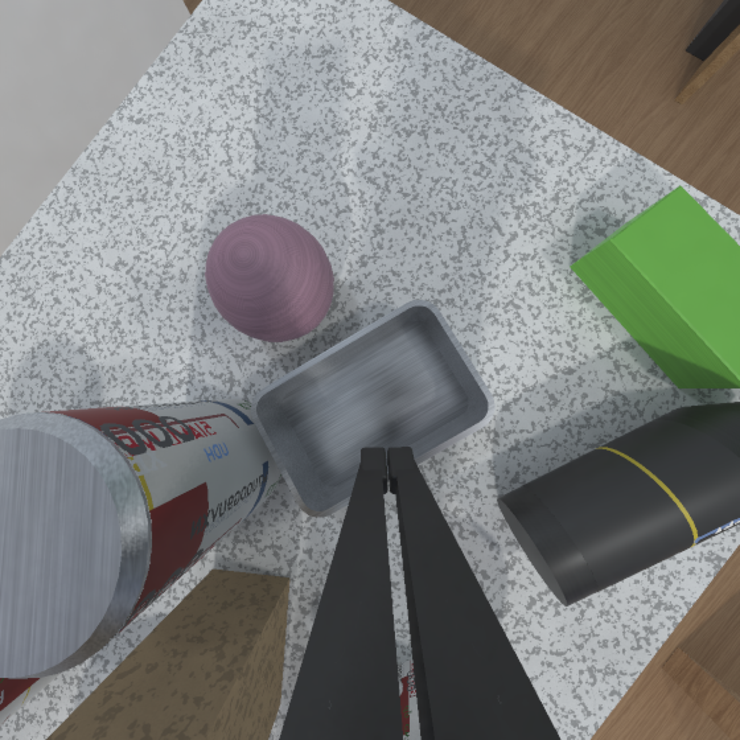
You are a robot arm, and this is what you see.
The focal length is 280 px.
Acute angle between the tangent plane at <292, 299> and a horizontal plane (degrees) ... 50
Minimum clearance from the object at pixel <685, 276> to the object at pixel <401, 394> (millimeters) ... 95
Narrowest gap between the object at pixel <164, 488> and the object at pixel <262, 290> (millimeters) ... 40
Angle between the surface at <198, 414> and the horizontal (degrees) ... 90
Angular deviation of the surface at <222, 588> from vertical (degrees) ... 0
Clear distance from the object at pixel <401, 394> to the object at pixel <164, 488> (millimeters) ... 4
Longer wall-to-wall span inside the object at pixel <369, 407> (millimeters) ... 107
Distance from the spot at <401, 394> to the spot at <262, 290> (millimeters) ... 100
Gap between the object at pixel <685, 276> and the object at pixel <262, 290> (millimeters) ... 146
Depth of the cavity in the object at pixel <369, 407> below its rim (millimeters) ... 35
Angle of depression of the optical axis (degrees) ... 85
